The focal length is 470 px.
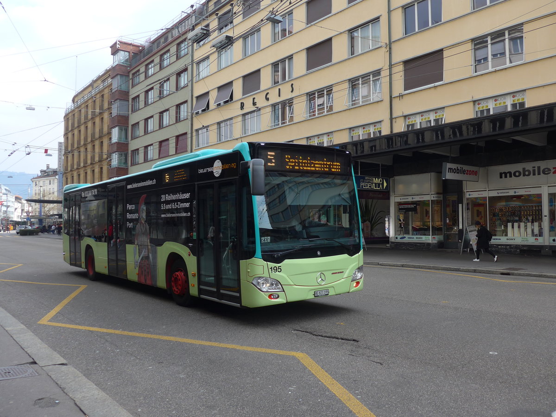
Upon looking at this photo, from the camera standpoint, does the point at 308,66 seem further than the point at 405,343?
Yes

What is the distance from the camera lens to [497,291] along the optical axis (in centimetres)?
1013

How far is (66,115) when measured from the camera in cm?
6675

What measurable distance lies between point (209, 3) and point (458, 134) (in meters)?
26.4

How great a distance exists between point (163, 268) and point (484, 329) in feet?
18.9

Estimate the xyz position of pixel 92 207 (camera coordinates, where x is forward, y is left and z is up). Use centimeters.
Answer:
(1259, 494, 2)

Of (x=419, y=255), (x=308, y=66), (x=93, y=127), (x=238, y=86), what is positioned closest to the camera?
(x=419, y=255)

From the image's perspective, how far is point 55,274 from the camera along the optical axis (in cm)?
1447

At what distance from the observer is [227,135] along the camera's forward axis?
35.3 m

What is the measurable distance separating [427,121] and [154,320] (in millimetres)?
17698

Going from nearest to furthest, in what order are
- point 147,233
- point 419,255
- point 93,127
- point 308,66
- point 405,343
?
1. point 405,343
2. point 147,233
3. point 419,255
4. point 308,66
5. point 93,127

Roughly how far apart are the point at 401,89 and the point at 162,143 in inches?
1048

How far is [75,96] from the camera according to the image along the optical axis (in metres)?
64.6

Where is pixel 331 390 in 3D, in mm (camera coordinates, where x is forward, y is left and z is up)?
(4309, -484, -1661)

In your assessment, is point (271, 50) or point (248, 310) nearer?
point (248, 310)

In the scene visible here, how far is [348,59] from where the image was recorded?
25.5 meters

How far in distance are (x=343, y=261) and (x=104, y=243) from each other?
6.94 metres

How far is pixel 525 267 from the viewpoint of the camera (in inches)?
574

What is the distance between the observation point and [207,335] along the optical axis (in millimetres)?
6527

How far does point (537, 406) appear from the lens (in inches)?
152

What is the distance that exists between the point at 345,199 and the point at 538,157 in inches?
545

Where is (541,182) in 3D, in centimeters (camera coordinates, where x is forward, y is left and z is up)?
(1816, -1015, 101)

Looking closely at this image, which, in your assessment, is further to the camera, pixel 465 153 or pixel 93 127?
pixel 93 127
